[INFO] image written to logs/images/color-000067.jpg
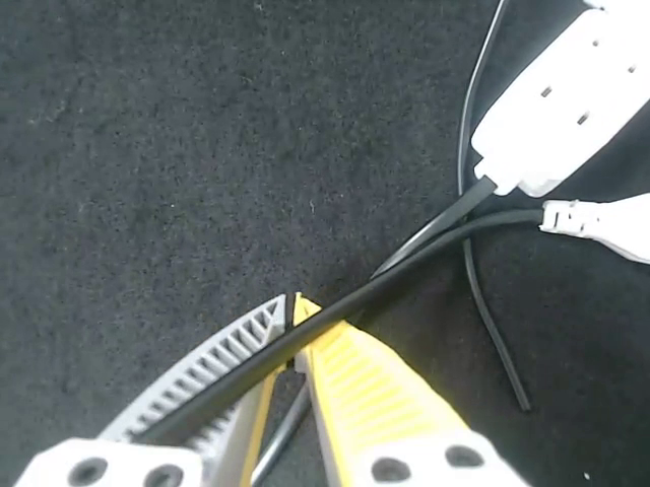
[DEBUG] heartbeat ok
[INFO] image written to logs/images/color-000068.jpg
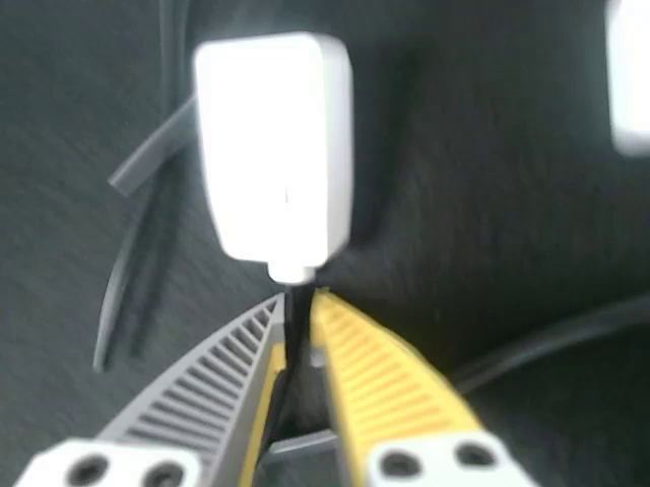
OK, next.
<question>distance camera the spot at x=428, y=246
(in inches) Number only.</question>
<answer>4.0</answer>
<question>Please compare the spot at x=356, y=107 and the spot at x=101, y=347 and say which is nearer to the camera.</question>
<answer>spot at x=356, y=107</answer>
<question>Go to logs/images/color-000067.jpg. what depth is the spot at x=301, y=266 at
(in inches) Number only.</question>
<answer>5.7</answer>
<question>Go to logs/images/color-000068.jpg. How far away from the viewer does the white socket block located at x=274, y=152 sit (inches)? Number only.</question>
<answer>3.4</answer>
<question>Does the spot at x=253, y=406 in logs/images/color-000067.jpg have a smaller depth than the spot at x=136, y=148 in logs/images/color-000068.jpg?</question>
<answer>yes</answer>
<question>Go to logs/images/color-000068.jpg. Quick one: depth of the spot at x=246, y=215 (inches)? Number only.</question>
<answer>3.7</answer>
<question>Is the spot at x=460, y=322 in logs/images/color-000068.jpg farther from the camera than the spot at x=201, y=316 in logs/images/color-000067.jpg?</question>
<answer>no</answer>
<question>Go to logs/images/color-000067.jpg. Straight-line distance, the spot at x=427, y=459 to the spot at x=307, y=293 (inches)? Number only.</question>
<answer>2.9</answer>
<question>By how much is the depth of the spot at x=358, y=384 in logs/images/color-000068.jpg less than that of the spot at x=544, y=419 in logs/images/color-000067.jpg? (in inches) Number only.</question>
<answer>1.8</answer>
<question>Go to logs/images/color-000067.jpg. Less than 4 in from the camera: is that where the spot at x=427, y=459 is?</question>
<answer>yes</answer>
